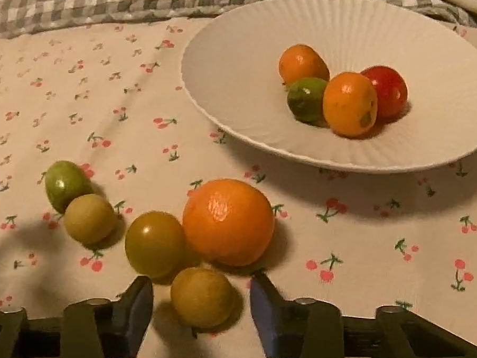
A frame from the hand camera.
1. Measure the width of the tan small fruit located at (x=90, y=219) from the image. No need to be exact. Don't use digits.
three centimetres
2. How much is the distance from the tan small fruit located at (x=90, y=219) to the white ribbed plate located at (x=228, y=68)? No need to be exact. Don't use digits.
fourteen centimetres
